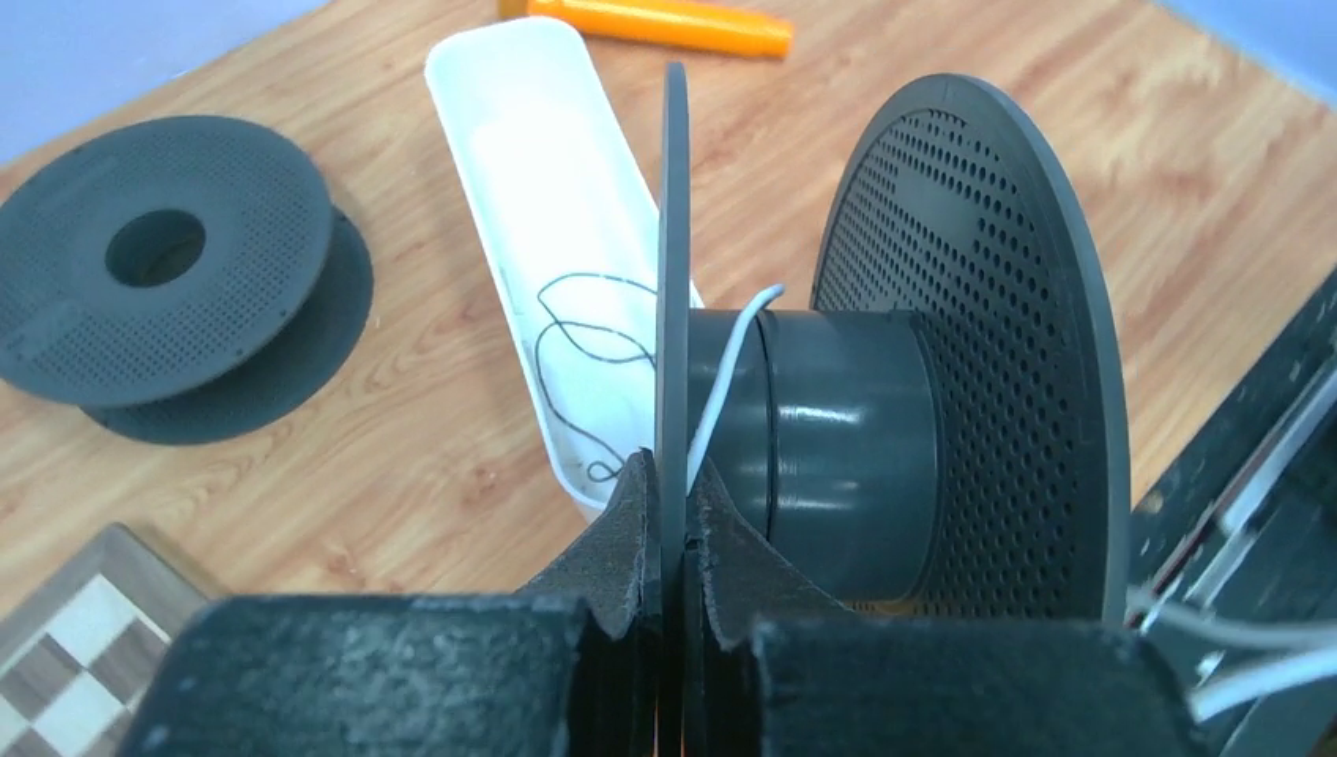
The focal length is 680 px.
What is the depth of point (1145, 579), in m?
0.399
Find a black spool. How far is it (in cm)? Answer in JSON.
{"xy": [188, 261], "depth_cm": 41.1}
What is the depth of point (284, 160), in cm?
41.6
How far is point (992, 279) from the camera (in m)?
0.142
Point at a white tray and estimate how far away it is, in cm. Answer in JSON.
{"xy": [544, 164], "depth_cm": 49.8}
